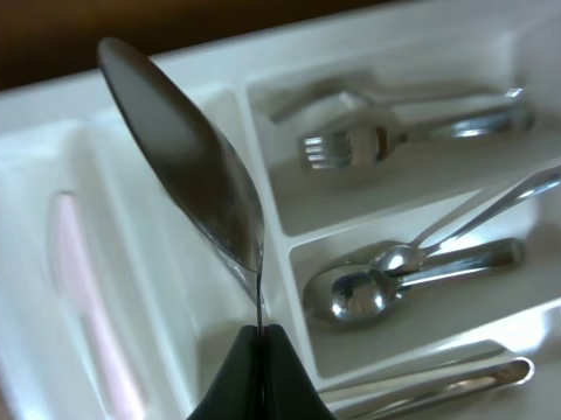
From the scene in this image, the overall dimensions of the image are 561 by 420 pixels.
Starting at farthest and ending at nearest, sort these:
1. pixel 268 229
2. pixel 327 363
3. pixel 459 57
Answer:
1. pixel 459 57
2. pixel 327 363
3. pixel 268 229

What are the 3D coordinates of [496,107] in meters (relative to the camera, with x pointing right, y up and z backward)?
(0.166, 0.079, -0.298)

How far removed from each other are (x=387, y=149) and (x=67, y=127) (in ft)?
0.686

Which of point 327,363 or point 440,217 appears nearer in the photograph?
point 327,363

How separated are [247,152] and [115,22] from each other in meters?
0.123

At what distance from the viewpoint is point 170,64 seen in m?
0.206

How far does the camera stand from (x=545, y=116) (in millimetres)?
293

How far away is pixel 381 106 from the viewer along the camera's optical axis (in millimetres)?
279

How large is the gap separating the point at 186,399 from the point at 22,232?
0.169 m

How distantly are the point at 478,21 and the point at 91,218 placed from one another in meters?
0.281

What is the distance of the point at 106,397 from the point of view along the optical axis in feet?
0.898

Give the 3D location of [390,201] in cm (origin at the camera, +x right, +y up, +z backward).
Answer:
(7.2, 0.6, -25.3)

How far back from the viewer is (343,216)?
24.8cm

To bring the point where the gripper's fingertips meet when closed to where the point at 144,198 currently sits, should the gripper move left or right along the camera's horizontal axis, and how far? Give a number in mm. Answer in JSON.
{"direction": "left", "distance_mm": 89}

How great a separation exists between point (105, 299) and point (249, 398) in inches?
9.29

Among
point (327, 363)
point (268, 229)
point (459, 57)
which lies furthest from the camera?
point (459, 57)

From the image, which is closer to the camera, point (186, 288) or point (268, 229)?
point (268, 229)

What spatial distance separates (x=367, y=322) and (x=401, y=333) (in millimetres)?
26

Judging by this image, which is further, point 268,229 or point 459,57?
point 459,57

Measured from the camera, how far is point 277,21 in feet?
0.851

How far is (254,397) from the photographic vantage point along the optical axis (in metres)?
0.067

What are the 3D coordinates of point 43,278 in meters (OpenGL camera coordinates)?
(-0.163, -0.047, -0.252)

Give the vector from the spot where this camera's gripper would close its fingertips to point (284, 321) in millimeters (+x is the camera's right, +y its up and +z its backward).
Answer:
(7, -40, -156)

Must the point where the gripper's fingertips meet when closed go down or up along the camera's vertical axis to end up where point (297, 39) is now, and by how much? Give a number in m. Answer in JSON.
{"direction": "up", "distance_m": 0.132}

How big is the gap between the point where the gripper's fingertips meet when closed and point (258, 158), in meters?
0.151

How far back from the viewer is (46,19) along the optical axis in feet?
0.759

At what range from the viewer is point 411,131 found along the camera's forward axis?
286 mm
